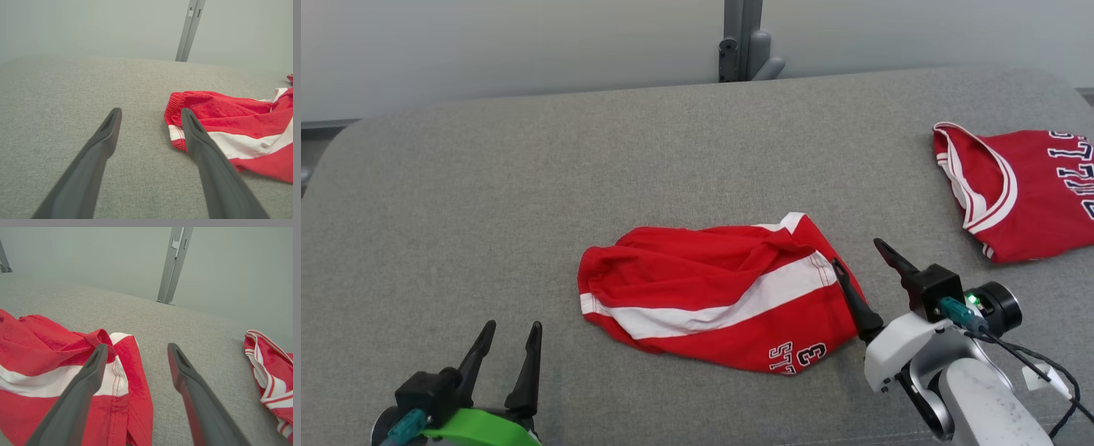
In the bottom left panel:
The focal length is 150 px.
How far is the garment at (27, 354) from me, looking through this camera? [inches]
Roughly 6.9 inches.
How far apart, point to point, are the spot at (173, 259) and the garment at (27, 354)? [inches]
Roughly 22.5 inches.
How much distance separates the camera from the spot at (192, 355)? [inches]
Roughly 10.8 inches.
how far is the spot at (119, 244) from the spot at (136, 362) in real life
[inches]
Roughly 22.3 inches.
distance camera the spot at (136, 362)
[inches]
Roughly 7.4 inches.
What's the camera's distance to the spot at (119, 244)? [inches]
Roughly 22.8 inches.
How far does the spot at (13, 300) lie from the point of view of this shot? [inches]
Roughly 12.6 inches.
